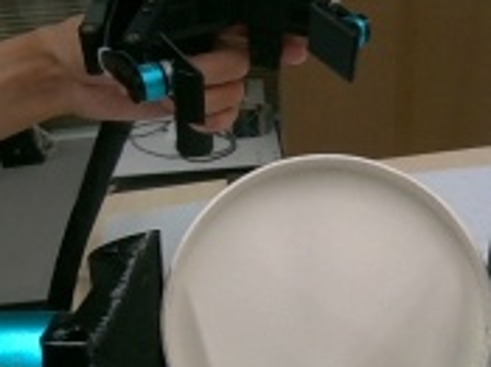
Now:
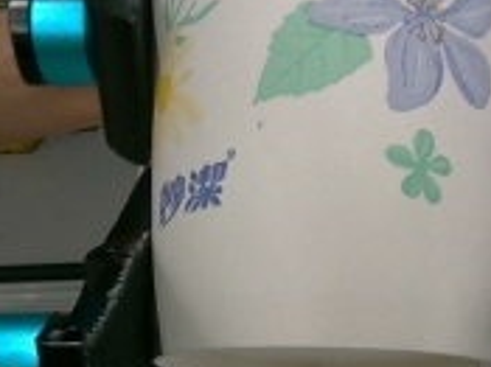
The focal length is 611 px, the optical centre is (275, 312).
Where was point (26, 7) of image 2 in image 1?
moved
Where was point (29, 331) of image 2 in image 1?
on the gripper
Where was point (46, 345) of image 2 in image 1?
on the gripper
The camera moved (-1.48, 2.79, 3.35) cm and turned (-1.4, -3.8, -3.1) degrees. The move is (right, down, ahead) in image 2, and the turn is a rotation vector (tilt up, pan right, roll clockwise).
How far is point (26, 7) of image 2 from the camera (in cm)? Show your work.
Same point in image 1: it moved, so can't triangulate
Depth by eye ≈ 11.7 cm
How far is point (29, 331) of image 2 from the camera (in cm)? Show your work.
Same point in image 1: it moves with the camera, so can't triangulate
Depth by eye ≈ 8.4 cm
